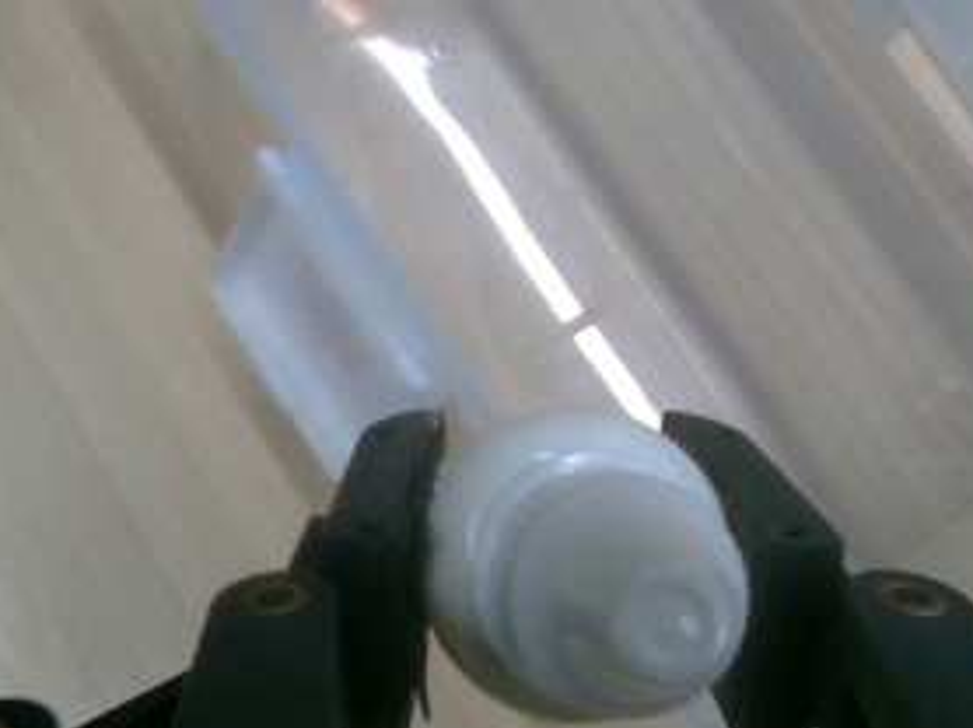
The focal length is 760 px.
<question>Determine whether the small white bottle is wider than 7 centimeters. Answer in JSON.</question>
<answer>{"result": false}</answer>
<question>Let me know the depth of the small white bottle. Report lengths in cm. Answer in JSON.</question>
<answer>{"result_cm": 7.2}</answer>
